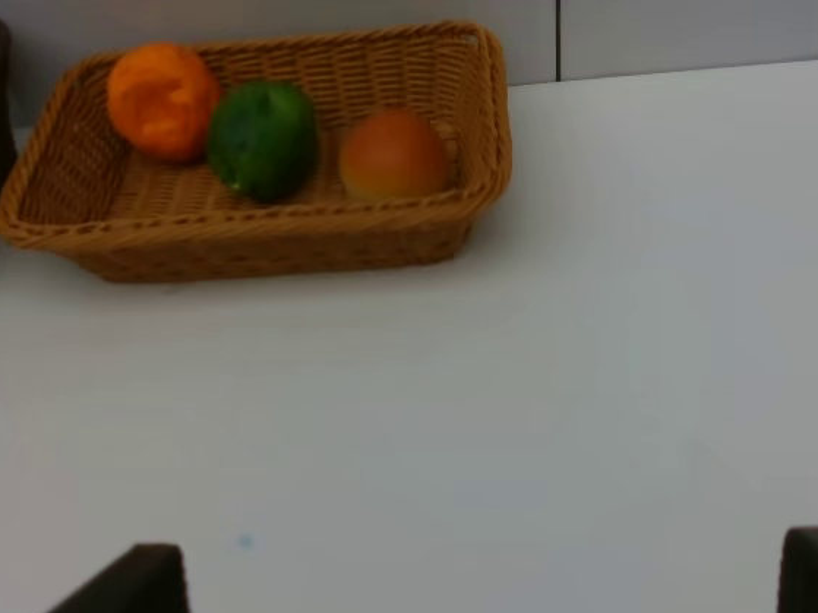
### Find: distance between gripper tips and the tan basket @ column 139, row 220. (Unit: m)
0.419 metres.

